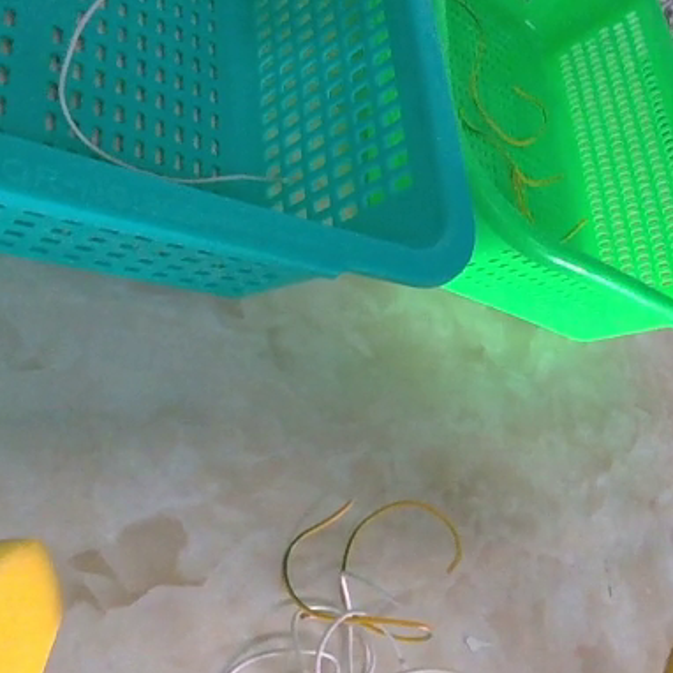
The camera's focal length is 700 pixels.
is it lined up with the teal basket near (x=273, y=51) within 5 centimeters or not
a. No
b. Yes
a. No
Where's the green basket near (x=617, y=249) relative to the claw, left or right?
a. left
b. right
b. right
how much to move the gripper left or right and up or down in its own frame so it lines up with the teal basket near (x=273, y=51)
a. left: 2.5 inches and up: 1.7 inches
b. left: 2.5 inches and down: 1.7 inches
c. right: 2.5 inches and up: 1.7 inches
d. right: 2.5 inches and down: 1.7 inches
a. left: 2.5 inches and up: 1.7 inches
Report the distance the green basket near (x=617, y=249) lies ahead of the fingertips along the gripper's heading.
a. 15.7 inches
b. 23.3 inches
a. 15.7 inches
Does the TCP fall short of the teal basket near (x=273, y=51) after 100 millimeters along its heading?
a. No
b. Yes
b. Yes
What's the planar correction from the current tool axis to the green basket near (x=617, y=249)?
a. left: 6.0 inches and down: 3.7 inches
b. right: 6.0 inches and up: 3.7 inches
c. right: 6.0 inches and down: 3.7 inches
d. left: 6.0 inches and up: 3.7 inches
c. right: 6.0 inches and down: 3.7 inches
